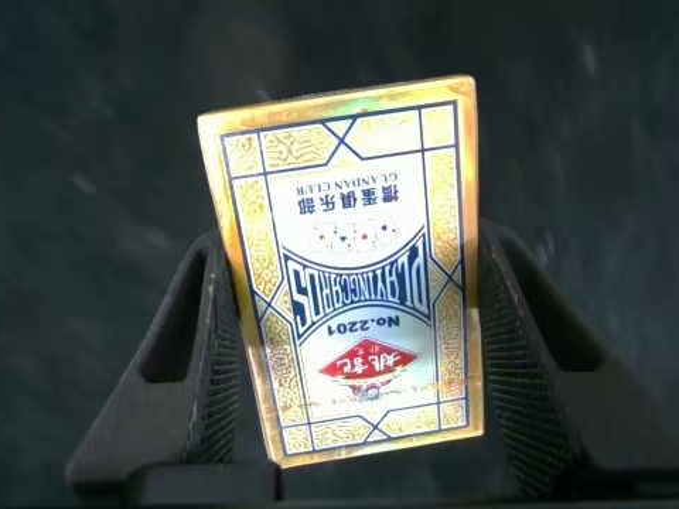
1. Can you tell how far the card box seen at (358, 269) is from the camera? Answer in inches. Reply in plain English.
Depth: 4 inches.
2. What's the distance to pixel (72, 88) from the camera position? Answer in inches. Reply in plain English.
Somewhere near 6 inches.
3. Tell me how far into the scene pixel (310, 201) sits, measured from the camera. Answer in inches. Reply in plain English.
About 4 inches.
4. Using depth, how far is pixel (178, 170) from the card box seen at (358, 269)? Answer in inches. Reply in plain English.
It comes to 4 inches.
